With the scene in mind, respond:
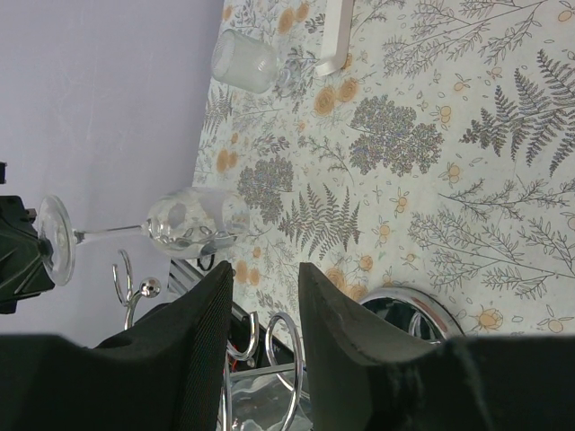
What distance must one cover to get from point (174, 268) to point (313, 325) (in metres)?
0.825

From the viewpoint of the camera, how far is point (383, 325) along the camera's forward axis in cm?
8.6

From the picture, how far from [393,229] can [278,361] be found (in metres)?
0.265

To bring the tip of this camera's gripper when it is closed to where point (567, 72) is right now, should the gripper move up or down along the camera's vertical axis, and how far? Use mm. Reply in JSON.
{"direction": "up", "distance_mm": 129}

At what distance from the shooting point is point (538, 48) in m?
0.322

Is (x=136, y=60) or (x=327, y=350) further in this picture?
(x=136, y=60)

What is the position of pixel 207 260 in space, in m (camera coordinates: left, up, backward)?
(0.155, -0.088, -0.747)

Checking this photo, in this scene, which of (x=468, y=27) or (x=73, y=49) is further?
(x=73, y=49)

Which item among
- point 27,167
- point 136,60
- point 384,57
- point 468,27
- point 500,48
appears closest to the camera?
point 500,48

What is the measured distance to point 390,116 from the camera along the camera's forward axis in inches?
17.06

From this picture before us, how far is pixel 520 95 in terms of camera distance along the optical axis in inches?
12.97

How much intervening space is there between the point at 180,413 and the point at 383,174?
1.309 ft

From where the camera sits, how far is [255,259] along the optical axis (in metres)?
0.616

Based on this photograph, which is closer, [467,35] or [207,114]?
[467,35]

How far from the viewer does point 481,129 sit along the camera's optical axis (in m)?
0.354

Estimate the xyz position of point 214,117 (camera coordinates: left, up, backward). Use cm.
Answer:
(14.8, 19.7, -77.6)

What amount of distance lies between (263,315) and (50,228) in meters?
0.362

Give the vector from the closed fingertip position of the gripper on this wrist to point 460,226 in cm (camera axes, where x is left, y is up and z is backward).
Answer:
(-16.5, 1.0, -21.1)

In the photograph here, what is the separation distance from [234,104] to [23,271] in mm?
490

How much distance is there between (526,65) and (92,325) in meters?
0.862

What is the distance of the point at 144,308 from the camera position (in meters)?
0.883

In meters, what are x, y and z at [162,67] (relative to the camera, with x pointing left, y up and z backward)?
(0.258, 0.303, -0.785)

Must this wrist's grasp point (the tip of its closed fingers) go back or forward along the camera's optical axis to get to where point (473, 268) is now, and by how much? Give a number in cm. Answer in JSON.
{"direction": "forward", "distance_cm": 19.8}

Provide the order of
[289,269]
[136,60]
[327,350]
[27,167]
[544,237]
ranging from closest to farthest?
[327,350] < [544,237] < [289,269] < [27,167] < [136,60]

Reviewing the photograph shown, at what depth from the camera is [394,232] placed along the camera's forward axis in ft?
1.364

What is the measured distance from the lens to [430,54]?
15.73 inches

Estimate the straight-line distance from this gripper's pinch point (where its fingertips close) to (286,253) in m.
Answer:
0.409
